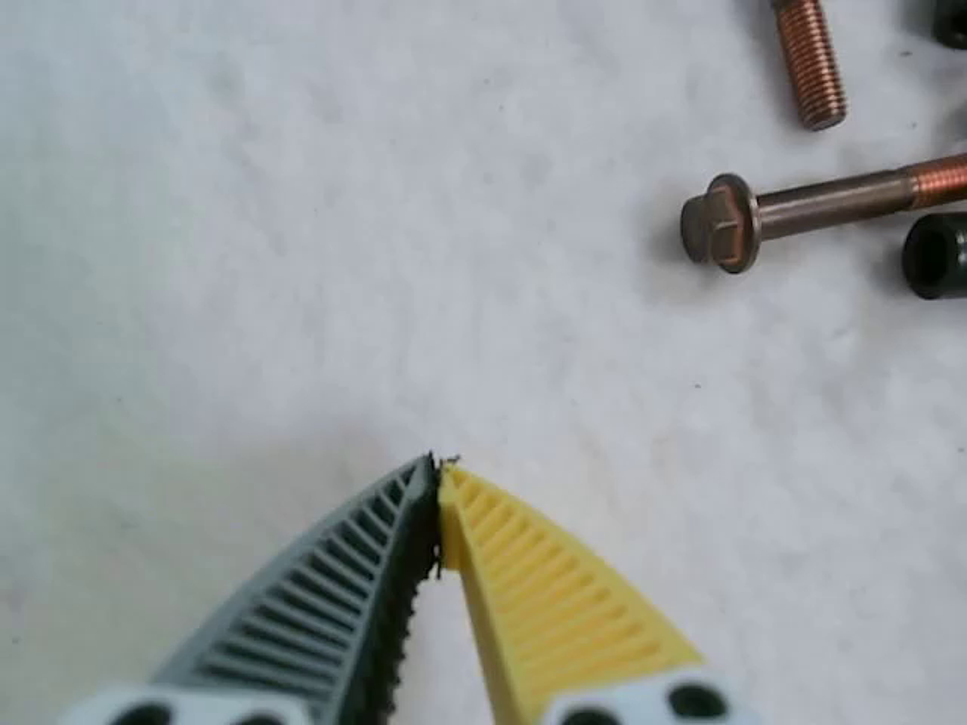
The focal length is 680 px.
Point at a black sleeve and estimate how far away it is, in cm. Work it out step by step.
Pixel: (939, 254)
Opposite edges: (934, 215), (934, 298)
Size in the image = 298 - 215 = 83 px
Actual size ≈ 1.7 cm
Distance = focal length * actual size / size in the image = 680 * 1.7 / 83 = 13.9 cm
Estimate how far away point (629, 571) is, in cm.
14.0
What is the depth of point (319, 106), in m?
0.162
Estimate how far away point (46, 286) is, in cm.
15.8
